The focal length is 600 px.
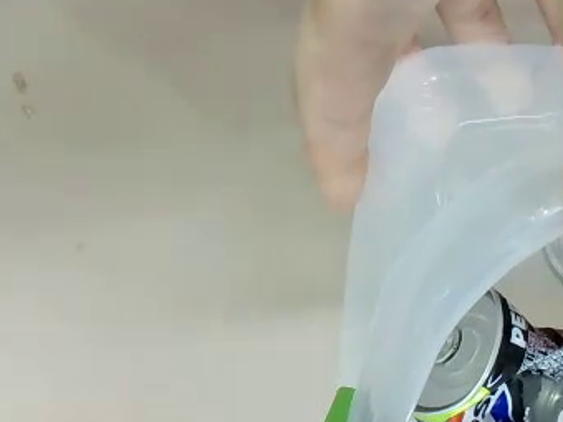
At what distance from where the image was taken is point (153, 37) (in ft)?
0.87

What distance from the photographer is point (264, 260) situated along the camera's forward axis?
0.35m

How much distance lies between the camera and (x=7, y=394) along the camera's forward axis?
326 millimetres

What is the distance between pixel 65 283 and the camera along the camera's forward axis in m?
0.30

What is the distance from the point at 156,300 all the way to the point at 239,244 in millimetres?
57

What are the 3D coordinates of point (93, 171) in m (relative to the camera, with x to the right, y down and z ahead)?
(-0.092, -0.021, 0.285)

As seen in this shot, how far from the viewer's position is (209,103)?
29.4 cm

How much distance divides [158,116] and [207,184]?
49 mm

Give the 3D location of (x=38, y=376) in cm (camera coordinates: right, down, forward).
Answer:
(-14.6, 9.5, 32.8)

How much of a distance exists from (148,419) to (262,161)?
19.0 cm

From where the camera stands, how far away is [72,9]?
24.3cm

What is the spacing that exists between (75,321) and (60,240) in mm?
53

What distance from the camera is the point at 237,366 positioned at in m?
0.39

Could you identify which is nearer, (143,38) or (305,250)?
(143,38)

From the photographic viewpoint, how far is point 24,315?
305mm

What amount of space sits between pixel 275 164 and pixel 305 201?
3.2 centimetres

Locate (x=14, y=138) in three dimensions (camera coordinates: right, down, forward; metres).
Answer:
(-0.124, -0.036, 0.260)

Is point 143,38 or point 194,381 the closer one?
point 143,38

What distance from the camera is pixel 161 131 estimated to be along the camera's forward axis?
29.0cm

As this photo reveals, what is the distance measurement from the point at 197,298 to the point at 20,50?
0.17 m
